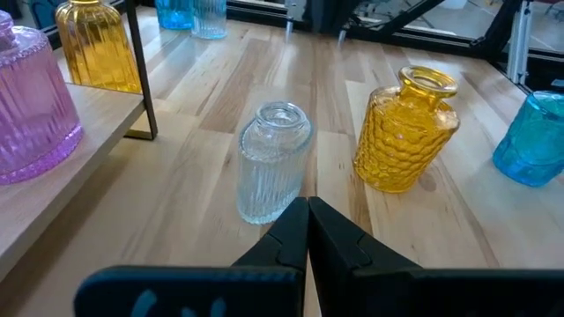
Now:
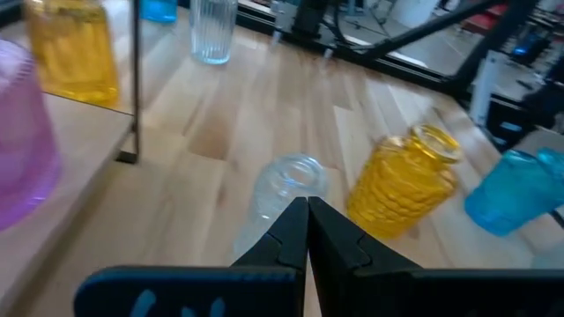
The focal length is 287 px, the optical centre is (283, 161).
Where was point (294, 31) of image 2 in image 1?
[305, 18]
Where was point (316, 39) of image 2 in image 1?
[329, 23]
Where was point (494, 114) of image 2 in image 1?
[540, 72]
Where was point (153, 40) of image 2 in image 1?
[173, 44]
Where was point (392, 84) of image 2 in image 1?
[413, 55]
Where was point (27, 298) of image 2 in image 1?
[62, 241]
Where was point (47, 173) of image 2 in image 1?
[67, 136]
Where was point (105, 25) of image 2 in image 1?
[118, 25]
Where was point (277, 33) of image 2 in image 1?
[289, 24]
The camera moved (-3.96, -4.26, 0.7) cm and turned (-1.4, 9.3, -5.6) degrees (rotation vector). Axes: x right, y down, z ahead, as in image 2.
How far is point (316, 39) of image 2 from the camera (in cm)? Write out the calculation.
In image 1: (329, 23)
Lens distortion: small
With the camera's turn undone = (329, 23) rotated by (1.4, -9.3, 5.6) degrees = (296, 20)
Parallax in x = 296 − 316 = -20 px
Pixels from centre = 296 − 283 = 13 px
Depth = (focal length × move right − pixels from centre × move ahead) / parallax = (287 × (-3.96) − 13 × 0.7) / (-20) = (-1136.52 − 9.1) / (-20) = -1145.62 / (-20) = 57.3 cm
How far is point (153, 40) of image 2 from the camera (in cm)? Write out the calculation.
In image 1: (173, 44)
Lens distortion: small
With the camera's turn undone = (173, 44) rotated by (1.4, -9.3, 5.6) degrees = (128, 13)
Parallax in y = 13 − 40 = -27 px
Pixels from centre = 13 − 161 = -148 px
Depth = (focal length × move down − pixels from centre × move ahead) / parallax = (287 × (-4.26) − (-148) × 0.7) / (-27) = (-1222.62 − (-103.6)) / (-27) = -1119.02 / (-27) = 41.4 cm
